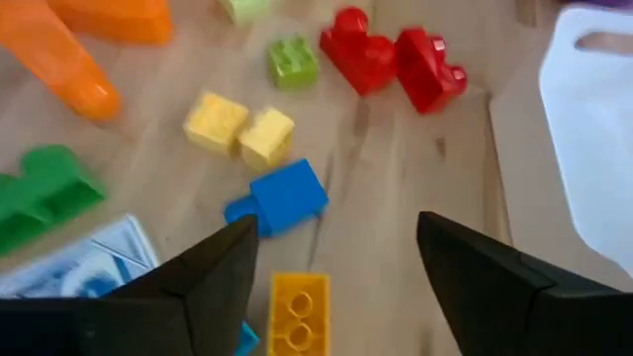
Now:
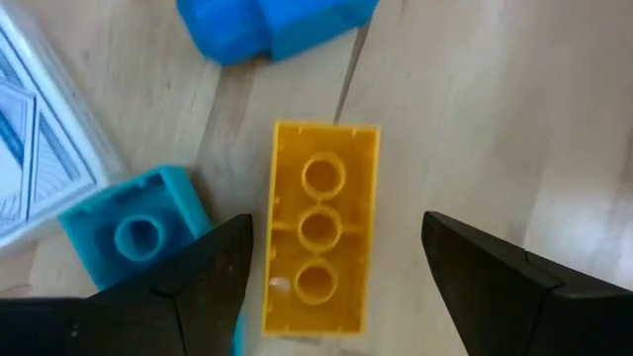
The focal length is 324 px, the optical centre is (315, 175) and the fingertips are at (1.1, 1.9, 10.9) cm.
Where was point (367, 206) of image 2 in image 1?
[326, 321]
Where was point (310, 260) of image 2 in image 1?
[294, 354]
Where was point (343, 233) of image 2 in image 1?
[313, 339]
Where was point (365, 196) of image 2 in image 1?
[325, 315]
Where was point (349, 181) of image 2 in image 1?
[315, 306]
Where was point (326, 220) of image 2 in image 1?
[304, 330]
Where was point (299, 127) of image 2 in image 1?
[286, 277]
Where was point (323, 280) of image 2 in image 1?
out of view
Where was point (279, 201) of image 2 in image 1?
[277, 320]
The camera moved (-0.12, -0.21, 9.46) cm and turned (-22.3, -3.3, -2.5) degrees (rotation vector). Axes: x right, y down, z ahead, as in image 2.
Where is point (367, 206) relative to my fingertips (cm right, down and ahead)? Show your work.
Same point in image 1: (326, 321)
Lens distortion: small
With the camera's turn undone = (326, 321) rotated by (22.3, 3.3, 2.5) degrees = (340, 187)
Parallax in x = 340 - 367 = -27 px
Pixels from centre = 340 - 315 = 25 px
Depth = (focal length * move right - pixels from centre * move ahead) / parallax = (324 * (-0.12) - 25 * 9.46) / (-27) = (-38.88 - 236.5) / (-27) = -275.38 / (-27) = 10.2 cm
Right of the camera = (x - centre x) * depth / focal length = (367 - 315) * 10.2 / 324 = 1.6 cm
Down from the camera = (y - centre y) * depth / focal length = (206 - 175) * 10.2 / 324 = 1.0 cm
From the fingertips = (right, down, depth) - fingertips = (1.6, 1.0, 10.2) - (1.1, 1.9, 10.9) = (0.5, -0.9, -0.7) cm
Between the fingers? maybe
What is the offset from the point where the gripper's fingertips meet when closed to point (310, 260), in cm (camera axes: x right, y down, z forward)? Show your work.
Same point in image 1: (294, 354)
Lens distortion: too large to triangulate
Depth by eye ~ 9.9 cm
Right of the camera = (x - centre x) * depth / focal length = (310 - 315) * 9.9 / 324 = -0.2 cm
Down from the camera = (y - centre y) * depth / focal length = (260 - 175) * 9.9 / 324 = 2.6 cm
From the fingertips = (right, down, depth) - fingertips = (-0.2, 2.6, 9.9) - (1.1, 1.9, 10.9) = (-1.3, 0.7, -1.0) cm
Between the fingers? yes
